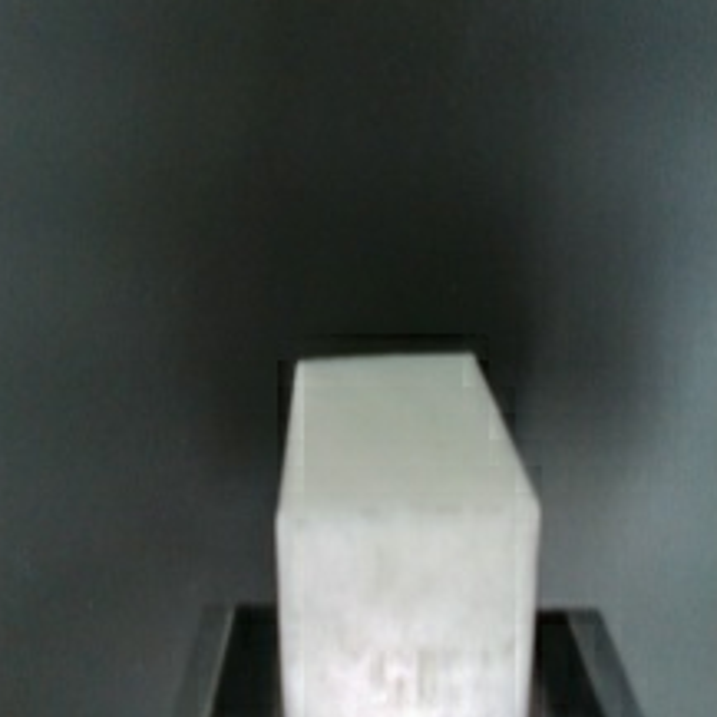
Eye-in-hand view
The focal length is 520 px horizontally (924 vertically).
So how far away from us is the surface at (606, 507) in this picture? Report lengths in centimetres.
11.0 cm

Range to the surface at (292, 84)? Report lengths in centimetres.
9.6 cm

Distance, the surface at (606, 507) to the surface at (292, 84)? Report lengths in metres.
0.081 m

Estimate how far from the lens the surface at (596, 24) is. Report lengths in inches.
3.7 in

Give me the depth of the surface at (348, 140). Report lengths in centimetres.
9.8 cm

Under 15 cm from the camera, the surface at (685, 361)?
yes

